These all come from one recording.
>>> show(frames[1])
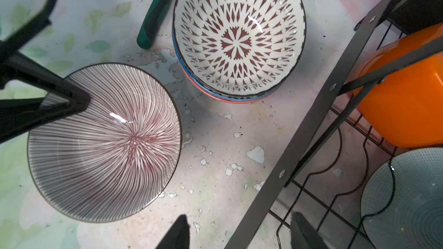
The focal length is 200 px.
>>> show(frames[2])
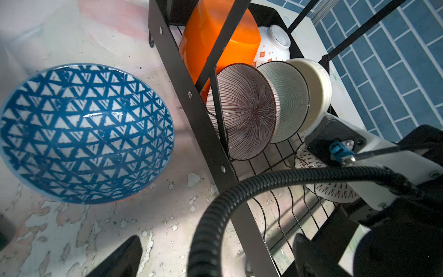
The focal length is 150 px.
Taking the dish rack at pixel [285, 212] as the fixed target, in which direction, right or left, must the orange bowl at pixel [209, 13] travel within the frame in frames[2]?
right
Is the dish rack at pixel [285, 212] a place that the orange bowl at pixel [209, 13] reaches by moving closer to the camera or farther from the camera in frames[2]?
farther
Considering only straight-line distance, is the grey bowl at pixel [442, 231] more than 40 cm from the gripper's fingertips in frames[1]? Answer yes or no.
no
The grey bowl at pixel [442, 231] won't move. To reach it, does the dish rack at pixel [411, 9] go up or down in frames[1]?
down
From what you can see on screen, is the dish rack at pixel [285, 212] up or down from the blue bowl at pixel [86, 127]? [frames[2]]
down
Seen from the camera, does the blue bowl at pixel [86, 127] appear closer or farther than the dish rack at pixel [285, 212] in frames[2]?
closer
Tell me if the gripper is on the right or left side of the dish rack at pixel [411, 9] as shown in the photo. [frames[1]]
left
